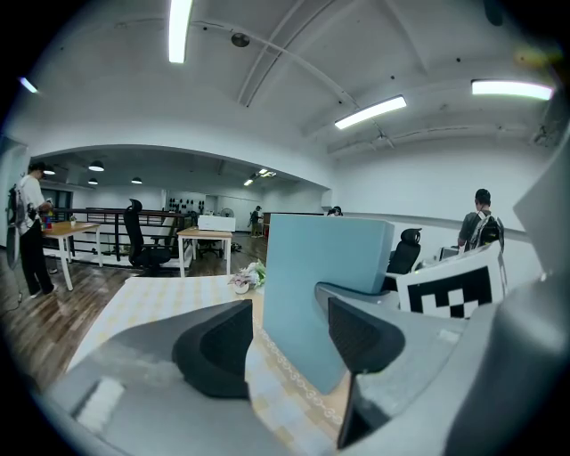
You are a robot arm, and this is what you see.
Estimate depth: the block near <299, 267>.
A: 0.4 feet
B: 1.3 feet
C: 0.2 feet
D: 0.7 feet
D: 0.7 feet
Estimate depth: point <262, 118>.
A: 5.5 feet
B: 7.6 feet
B: 7.6 feet
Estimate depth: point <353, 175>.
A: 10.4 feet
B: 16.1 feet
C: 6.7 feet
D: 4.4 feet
A: 10.4 feet
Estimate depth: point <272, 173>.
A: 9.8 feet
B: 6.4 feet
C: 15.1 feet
C: 15.1 feet
